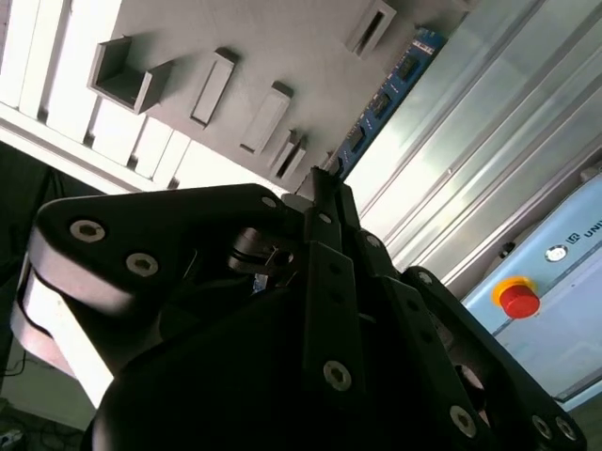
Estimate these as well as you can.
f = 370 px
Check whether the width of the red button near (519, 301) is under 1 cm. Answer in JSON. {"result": false}
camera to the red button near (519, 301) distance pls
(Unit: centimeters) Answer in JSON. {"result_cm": 31.0}
